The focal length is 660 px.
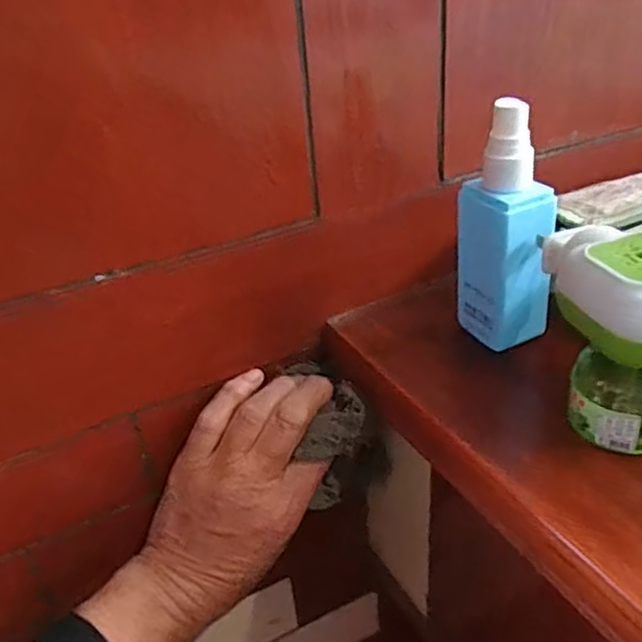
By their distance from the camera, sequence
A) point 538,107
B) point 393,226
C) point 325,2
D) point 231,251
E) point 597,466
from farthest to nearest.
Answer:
1. point 538,107
2. point 393,226
3. point 231,251
4. point 325,2
5. point 597,466

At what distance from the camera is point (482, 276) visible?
1.108 ft

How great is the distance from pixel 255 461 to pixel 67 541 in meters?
0.121

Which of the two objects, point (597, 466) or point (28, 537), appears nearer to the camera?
point (597, 466)

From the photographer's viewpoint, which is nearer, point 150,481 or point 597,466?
point 597,466

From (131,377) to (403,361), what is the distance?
143 mm

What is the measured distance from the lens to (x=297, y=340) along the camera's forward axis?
0.385 metres

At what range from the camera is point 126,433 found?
0.361 m

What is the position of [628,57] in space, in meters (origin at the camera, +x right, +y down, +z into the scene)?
(0.278, -0.239, 0.598)

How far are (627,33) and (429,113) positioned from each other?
347 mm

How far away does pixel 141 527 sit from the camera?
38.5 centimetres

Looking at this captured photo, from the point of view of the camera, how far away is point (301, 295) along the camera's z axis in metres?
0.375

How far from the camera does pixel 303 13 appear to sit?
30.9 centimetres

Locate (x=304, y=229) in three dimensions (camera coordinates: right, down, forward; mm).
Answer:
(-9, -49, 357)

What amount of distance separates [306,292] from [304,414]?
7.0 centimetres

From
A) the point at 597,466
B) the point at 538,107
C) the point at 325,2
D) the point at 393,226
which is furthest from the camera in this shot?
the point at 538,107

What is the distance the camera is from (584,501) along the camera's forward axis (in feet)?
0.861

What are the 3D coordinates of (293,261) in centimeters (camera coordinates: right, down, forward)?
(-1.5, -3.2, 36.3)

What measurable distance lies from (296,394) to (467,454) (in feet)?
0.357

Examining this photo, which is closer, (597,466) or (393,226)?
(597,466)

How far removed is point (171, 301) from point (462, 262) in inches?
6.01

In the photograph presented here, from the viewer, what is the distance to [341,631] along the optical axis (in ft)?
1.734

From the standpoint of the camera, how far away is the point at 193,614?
351 mm
